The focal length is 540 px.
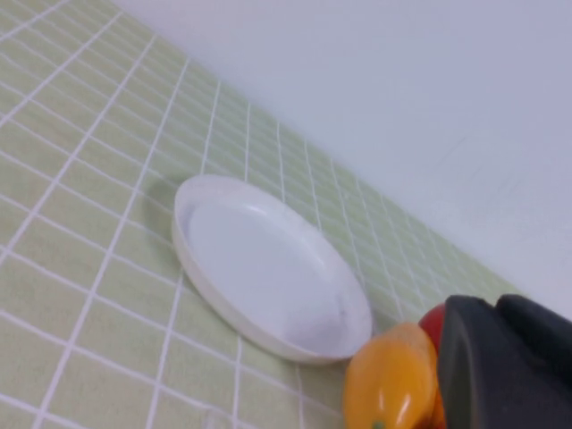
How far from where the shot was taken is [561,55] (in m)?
0.739

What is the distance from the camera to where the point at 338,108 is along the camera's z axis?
0.793 metres

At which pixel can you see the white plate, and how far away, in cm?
[268, 269], 43.3 cm

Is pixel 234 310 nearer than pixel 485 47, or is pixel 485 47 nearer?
pixel 234 310

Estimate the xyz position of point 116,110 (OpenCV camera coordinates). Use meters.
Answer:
(-0.149, -0.100, 0.487)

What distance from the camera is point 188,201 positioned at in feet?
1.370

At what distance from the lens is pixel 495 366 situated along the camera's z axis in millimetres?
80

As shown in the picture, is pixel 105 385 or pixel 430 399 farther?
pixel 430 399

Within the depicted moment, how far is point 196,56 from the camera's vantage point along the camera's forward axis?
0.761 meters

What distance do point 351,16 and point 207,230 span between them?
44.3 cm

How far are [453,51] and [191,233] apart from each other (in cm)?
51.6

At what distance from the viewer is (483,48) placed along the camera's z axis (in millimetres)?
739

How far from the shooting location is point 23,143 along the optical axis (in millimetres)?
365

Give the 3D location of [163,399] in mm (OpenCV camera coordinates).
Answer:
(-60, 89, 273)

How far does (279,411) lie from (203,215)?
0.173 m

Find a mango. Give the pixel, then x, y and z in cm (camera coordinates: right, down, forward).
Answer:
(391,381), at (6.3, 9.2, 31.4)

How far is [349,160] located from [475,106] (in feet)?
0.634

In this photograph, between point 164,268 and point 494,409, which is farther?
point 164,268

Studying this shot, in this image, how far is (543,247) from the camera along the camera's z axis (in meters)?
0.899
